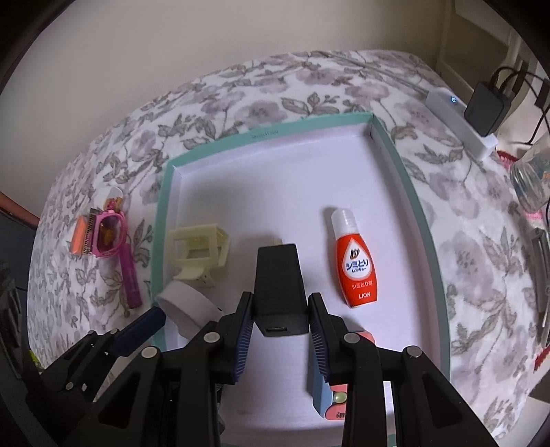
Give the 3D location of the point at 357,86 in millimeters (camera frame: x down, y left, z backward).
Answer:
(-224, -113, -227)

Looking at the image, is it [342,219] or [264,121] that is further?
[264,121]

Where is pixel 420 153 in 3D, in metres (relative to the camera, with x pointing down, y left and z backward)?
(-0.098, -0.156, -0.179)

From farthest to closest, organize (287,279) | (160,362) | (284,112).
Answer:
(284,112), (287,279), (160,362)

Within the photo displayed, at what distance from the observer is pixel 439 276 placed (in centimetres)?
11.8

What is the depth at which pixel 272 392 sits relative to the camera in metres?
0.141

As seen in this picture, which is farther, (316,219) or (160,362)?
(316,219)

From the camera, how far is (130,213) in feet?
0.777

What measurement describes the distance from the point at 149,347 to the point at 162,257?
0.426ft

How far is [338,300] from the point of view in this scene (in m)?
0.154

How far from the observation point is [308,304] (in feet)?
0.367

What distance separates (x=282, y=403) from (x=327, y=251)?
0.437 ft

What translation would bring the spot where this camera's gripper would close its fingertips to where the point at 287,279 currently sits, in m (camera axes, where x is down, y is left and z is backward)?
(-0.015, -0.004, 0.009)

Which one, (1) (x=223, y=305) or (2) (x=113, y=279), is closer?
(1) (x=223, y=305)

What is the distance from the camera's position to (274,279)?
0.121m

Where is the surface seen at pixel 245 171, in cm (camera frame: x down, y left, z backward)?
(-7.3, 3.4, -20.8)

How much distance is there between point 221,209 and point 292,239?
78mm

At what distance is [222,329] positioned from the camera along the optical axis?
88 millimetres

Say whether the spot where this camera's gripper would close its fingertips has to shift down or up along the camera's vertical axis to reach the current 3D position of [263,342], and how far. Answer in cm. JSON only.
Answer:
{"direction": "down", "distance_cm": 4.4}

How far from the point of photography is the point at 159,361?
0.062 metres

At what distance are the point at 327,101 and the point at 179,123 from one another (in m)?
0.227

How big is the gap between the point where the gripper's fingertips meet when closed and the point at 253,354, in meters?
0.063

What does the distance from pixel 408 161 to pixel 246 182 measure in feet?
0.565

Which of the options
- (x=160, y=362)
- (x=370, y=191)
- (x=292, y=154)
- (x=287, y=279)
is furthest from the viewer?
(x=292, y=154)

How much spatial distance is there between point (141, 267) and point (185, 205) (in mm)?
90

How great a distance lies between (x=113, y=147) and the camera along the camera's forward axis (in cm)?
32.3

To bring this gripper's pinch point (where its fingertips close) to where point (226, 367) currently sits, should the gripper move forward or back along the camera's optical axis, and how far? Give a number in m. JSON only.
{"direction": "back", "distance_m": 0.062}
